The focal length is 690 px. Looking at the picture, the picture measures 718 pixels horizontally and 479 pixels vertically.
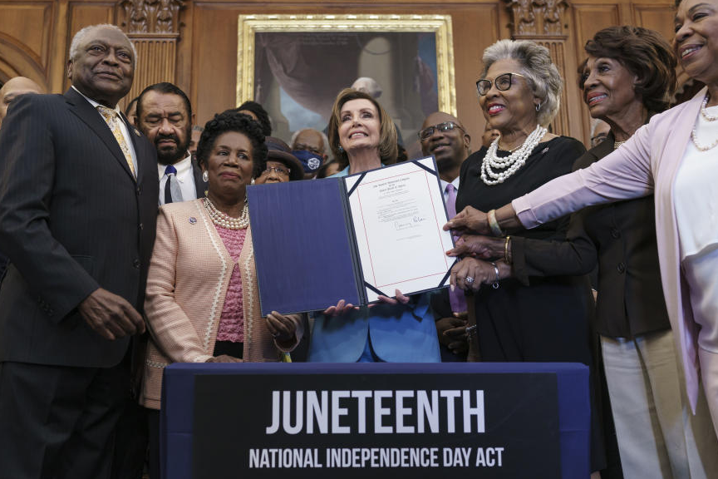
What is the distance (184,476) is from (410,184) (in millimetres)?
1173

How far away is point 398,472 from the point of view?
1.44 m

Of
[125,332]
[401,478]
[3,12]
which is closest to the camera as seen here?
[401,478]

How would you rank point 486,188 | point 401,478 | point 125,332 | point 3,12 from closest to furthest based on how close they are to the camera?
point 401,478 < point 125,332 < point 486,188 < point 3,12

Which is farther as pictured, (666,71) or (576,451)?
(666,71)

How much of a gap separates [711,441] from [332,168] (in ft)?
9.45

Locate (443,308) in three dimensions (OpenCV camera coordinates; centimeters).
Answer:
(36, 29, 297)

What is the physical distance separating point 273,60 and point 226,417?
16.8ft

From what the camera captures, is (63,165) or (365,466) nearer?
(365,466)

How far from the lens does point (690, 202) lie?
5.73 feet

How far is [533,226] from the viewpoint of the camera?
219 cm

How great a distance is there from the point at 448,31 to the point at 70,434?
514 centimetres

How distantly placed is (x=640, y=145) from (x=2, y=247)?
1.89m

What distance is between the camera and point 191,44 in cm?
617

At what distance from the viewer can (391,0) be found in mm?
6335

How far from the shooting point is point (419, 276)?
218cm

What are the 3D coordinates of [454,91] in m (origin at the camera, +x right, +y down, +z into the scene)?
(0.85, -1.31, 6.14)

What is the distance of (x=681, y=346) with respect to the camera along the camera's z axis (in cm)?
177

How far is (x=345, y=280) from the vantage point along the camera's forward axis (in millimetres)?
2175

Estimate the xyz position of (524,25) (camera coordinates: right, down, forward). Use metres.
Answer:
(1.49, -1.92, 6.24)

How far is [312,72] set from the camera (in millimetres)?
6162

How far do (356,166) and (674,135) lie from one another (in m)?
1.16

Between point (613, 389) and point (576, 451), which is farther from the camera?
point (613, 389)
